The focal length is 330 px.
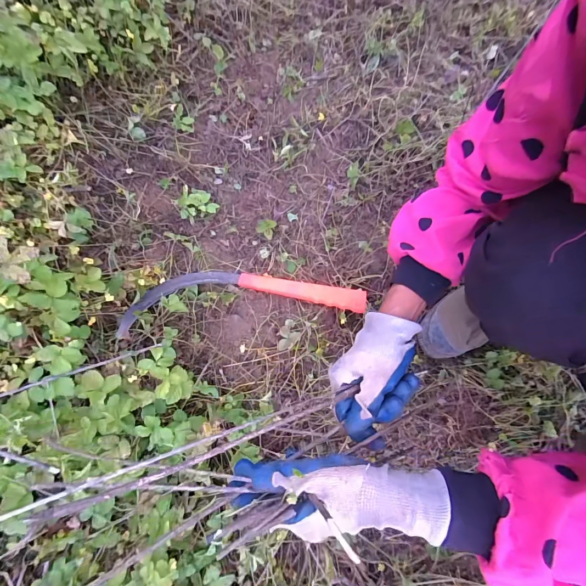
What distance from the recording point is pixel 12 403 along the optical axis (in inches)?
15.09

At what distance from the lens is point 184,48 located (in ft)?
1.829

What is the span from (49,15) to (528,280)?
61.9cm

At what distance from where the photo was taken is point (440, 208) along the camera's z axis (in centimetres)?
34.9

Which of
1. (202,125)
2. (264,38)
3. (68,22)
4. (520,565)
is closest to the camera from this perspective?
(520,565)

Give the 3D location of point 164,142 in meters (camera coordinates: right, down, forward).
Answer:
(-0.205, -0.240, 0.528)

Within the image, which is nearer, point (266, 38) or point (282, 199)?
point (282, 199)

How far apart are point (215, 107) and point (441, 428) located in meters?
0.648

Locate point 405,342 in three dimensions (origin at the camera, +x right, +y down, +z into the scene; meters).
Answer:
(0.115, 0.050, 0.337)

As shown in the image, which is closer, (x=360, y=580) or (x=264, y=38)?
(x=360, y=580)

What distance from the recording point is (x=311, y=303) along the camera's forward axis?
1.646ft

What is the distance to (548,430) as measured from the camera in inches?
19.61

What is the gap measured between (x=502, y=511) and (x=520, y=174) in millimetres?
257

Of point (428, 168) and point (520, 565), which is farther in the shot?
point (428, 168)

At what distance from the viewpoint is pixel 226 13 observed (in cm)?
57.9

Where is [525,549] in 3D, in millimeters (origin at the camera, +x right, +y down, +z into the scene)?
(162, 178, 230)

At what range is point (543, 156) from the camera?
24.5 centimetres

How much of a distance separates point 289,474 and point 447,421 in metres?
0.348

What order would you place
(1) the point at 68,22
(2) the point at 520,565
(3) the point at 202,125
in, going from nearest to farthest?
(2) the point at 520,565
(1) the point at 68,22
(3) the point at 202,125

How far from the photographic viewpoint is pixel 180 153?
53.7cm

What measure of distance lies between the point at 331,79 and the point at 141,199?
1.297 feet

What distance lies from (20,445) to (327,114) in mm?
639

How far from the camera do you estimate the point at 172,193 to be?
0.533 metres
